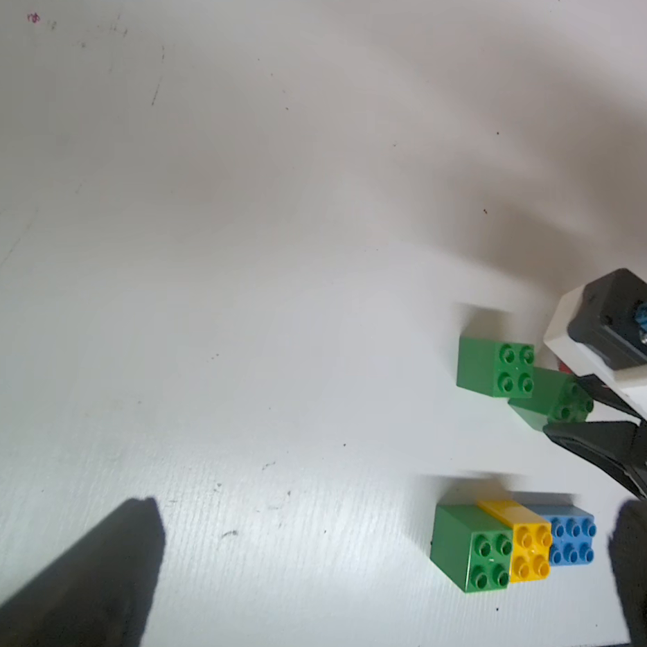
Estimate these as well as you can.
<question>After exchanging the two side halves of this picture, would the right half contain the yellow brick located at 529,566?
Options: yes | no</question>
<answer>no</answer>
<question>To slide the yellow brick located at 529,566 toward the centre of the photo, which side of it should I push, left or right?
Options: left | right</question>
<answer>right</answer>
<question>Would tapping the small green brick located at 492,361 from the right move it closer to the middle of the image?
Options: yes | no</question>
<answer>yes</answer>
